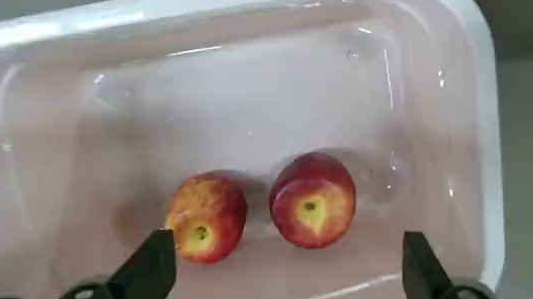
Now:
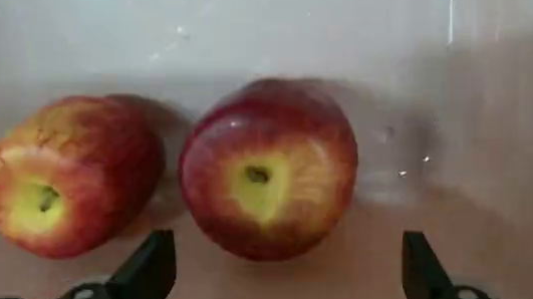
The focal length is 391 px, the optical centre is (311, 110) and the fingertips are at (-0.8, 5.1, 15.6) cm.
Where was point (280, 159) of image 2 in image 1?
[320, 197]
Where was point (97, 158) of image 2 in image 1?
[227, 208]
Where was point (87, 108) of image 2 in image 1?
[214, 183]
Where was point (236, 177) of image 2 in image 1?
[300, 209]
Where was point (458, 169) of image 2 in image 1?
[408, 189]
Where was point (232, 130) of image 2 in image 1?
[295, 187]
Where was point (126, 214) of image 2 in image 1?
[240, 235]
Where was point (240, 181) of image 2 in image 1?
[302, 210]
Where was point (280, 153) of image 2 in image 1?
[320, 194]
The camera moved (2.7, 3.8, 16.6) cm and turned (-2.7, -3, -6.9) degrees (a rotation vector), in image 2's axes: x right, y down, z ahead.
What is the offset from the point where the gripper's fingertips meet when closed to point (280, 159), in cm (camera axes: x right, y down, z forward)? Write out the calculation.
Match in image 1: (320, 197)
Lens distortion: small
With the camera's turn undone = (320, 197) rotated by (2.7, 3, 6.9) degrees = (331, 180)
Parallax in x = 331 - 280 = 51 px
Pixels from centre = 331 - 311 = 20 px
Depth = (focal length * move right - pixels from centre * move ahead) / parallax = (391 * 2.7 - 20 * 16.6) / 51 = (1055.7 - 332) / 51 = 723.7 / 51 = 14.2 cm
Right of the camera = (x - centre x) * depth / focal length = (280 - 311) * 14.2 / 391 = -1.1 cm
Down from the camera = (y - centre y) * depth / focal length = (159 - 110) * 14.2 / 391 = 1.8 cm
From the fingertips = (right, down, depth) - fingertips = (-1.1, 1.8, 14.2) - (-0.8, 5.1, 15.6) = (-0.3, -3.3, -1.4) cm
Between the fingers? no
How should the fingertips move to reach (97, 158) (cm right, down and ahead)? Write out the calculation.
Match in image 1: (227, 208)
Lens distortion: small
With the camera's turn undone = (227, 208) rotated by (2.7, 3, 6.9) degrees = (239, 178)
Parallax in x = 239 - 97 = 142 px
Pixels from centre = 239 - 311 = -72 px
Depth = (focal length * move right - pixels from centre * move ahead) / parallax = (391 * 2.7 - (-72) * 16.6) / 142 = (1055.7 - (-1195.2)) / 142 = 2250.9 / 142 = 15.9 cm
Right of the camera = (x - centre x) * depth / focal length = (97 - 311) * 15.9 / 391 = -8.7 cm
Down from the camera = (y - centre y) * depth / focal length = (158 - 110) * 15.9 / 391 = 2.0 cm
From the fingertips = (right, down, depth) - fingertips = (-8.7, 2.0, 15.9) - (-0.8, 5.1, 15.6) = (-7.9, -3.1, 0.3) cm
Between the fingers? no
